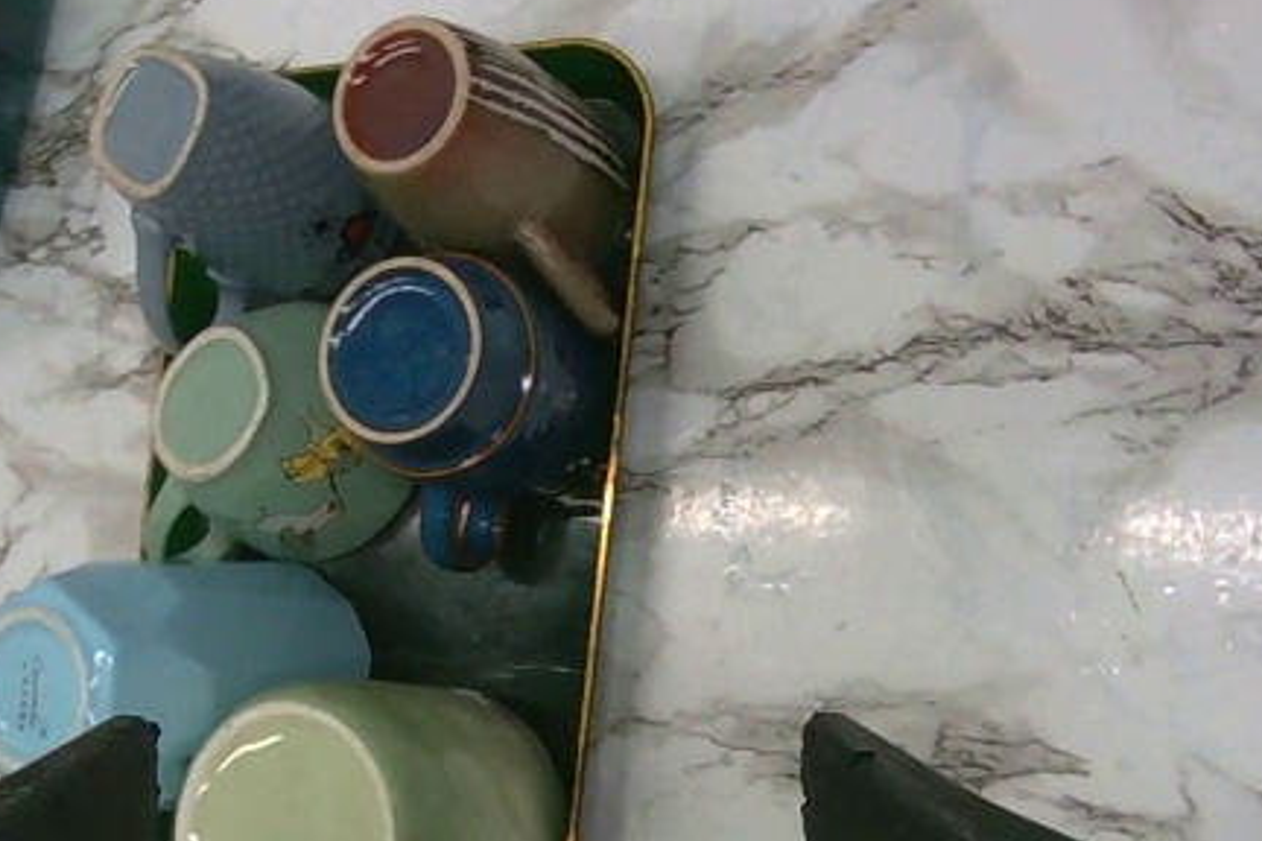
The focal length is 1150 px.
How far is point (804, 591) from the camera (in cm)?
34.0
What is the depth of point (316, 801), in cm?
29.8
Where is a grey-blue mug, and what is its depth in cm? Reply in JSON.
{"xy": [226, 159], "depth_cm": 33.3}
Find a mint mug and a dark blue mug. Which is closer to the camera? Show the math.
Mint mug: pixel (252, 445), depth ~ 34.9 cm
Dark blue mug: pixel (460, 372), depth ~ 29.7 cm
Compare the depths: 29.7 < 34.9
Closer to the camera: dark blue mug
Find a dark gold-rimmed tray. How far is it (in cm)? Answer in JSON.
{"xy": [509, 629], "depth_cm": 37.9}
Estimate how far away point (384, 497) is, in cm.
38.5
